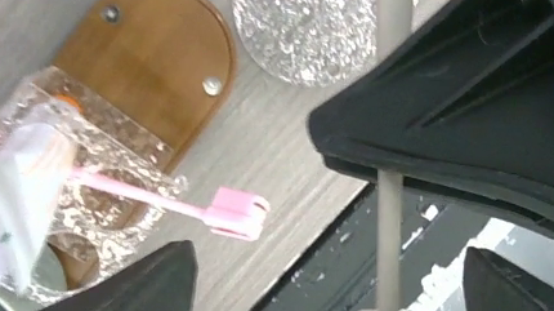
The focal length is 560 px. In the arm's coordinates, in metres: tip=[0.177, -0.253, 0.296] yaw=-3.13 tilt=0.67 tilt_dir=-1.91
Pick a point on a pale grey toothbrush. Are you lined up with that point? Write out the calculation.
Pale grey toothbrush: pixel (391, 205)
Going straight down, the gripper lands at: (228, 115)
Error right in the picture ≈ 0.023 m
Error up in the picture ≈ 0.007 m (measured parallel to the ground, though from here the point appears below the landing spot)
Picture right, in the arm's axes = (cos(yaw), sin(yaw)) = (cos(-3.13), sin(-3.13)) = (-1.000, -0.012)
Picture up, in the arm's axes = (-sin(yaw), cos(yaw)) = (0.012, -1.000)
Move = error right × picture right + error up × picture up = 0.023 × (-1.000, -0.012) + 0.007 × (0.012, -1.000) = (-0.023, -0.007) m
Target = tip + move = (0.177, -0.253) + (-0.023, -0.007) = (0.154, -0.260) m
Length of the move = √((-0.023)² + (-0.007)²) = 0.024 m
Lined up (within 0.02 m)? 0.024 ≥ 0.02, so no
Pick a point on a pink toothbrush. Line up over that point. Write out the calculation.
Pink toothbrush: pixel (177, 205)
Going straight down, the gripper lands at: (228, 115)
Error right in the picture ≈ -0.039 m
Error up in the picture ≈ -0.031 m
Picture right, in the arm's axes = (cos(yaw), sin(yaw)) = (cos(-3.13), sin(-3.13)) = (-1.000, -0.012)
Picture up, in the arm's axes = (-sin(yaw), cos(yaw)) = (0.012, -1.000)
Move = error right × picture right + error up × picture up = -0.039 × (-1.000, -0.012) + (-0.031) × (0.012, -1.000) = (0.039, 0.031) m
Target = tip + move = (0.177, -0.253) + (0.039, 0.031) = (0.216, -0.222) m
Length of the move = √(0.039² + 0.031²) = 0.050 m
Already lined up (within 0.02 m)? 0.050 ≥ 0.02, so no
